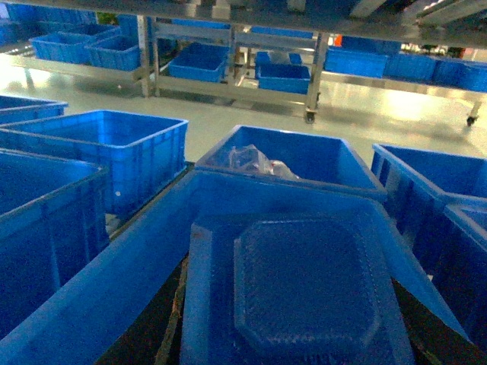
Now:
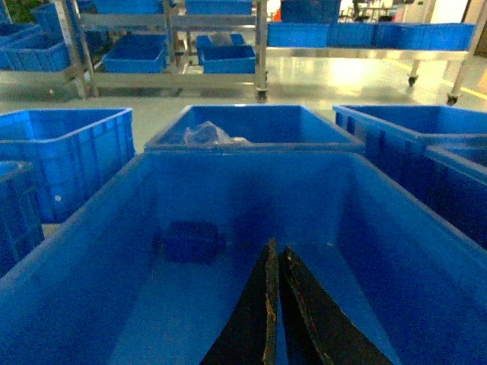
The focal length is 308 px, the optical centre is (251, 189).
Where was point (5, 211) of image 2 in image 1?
[84, 204]
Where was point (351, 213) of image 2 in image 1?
hidden
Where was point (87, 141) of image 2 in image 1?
[148, 148]
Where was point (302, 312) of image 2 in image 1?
on the gripper
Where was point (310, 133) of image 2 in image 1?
[345, 169]
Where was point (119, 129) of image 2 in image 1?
[175, 139]
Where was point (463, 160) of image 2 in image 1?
[473, 224]
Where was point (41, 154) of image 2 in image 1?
[112, 157]
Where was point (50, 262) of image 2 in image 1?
[120, 256]
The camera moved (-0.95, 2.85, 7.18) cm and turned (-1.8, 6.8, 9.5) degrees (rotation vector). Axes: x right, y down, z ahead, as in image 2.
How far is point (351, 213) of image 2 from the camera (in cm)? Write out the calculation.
Same point in image 1: hidden, so can't triangulate
Depth ≈ 44.2 cm
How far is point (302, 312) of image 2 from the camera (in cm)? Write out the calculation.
Same point in image 1: it moves with the camera, so can't triangulate
Depth ≈ 7.0 cm
